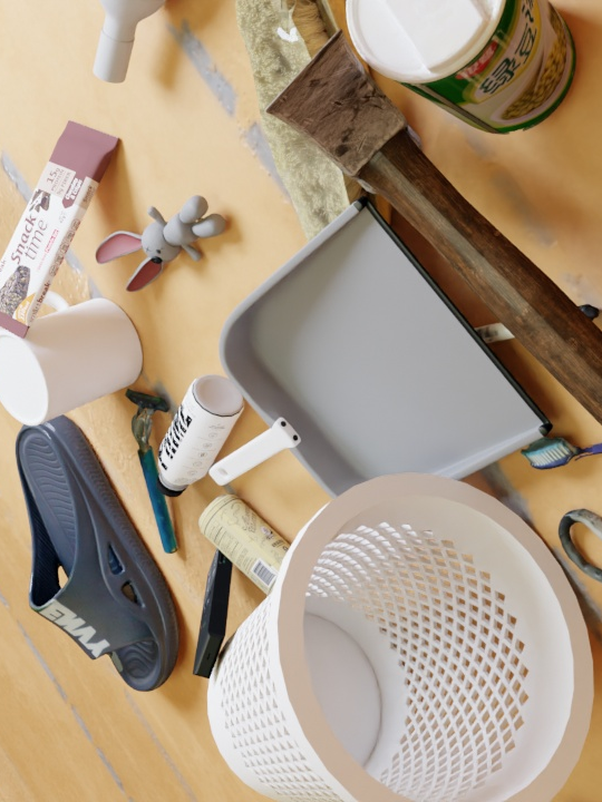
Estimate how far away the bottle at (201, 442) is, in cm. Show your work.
Edge pixels: (226, 377), (166, 494)
True size ≈ 9.7 cm
Size in pixels = √((226 - 166)² + (494 - 377)²) = 131 px
Focal length ≈ 1020 px
Distance from the camera = focal length · true size / size in pixels = 1020 · 9.7 / 131 = 75.5 cm
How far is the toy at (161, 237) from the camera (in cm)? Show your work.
Edge pixels: (97, 262), (207, 205)
True size ≈ 8.6 cm
Size in pixels = √((207 - 97)² + (262 - 205)²) = 124 px
Distance from the camera = focal length · true size / size in pixels = 1020 · 8.6 / 124 = 70.7 cm
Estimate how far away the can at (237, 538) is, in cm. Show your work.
Edge pixels: (206, 506), (278, 573)
True size ≈ 7.3 cm
Size in pixels = √((278 - 206)² + (573 - 506)²) = 98 px
Distance from the camera = focal length · true size / size in pixels = 1020 · 7.3 / 98 = 76.0 cm
